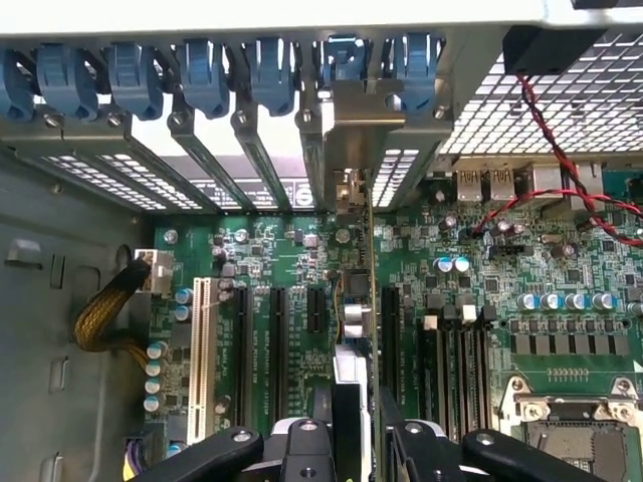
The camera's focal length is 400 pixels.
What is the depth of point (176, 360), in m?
0.22
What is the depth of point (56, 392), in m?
0.16
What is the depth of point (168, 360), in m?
0.22
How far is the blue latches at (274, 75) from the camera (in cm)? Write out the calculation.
Physical size ≈ 1.1 cm
Edges: (251, 78), (290, 74)
Size in pixels = √((290 − 251)² + (78 − 74)²) = 39 px
Depth = focal length × physical size ÷ size in pixels = 400 × 1.1 ÷ 39 = 11.3 cm
